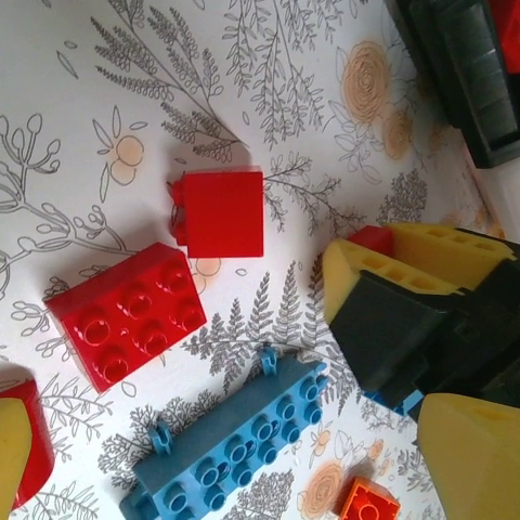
**Question:** Give me the width of the red studded brick located at column 127, row 314, please. I need it in centimeters. Use a full sentence.
**Answer:** The estimated width of the red studded brick located at column 127, row 314 is 4.6 centimeters.

**Question:** How far does the camera sit from the long blue brick located at column 235, row 450 in centimeters? Use a full sentence.
**Answer:** The estimated depth of the long blue brick located at column 235, row 450 from the camera is 18.3 centimeters.

**Question:** Distance of the red studded brick located at column 127, row 314 from the lens in centimeters? Use a full sentence.
**Answer:** The distance from the camera to the red studded brick located at column 127, row 314 comes out to 14.0 centimeters.

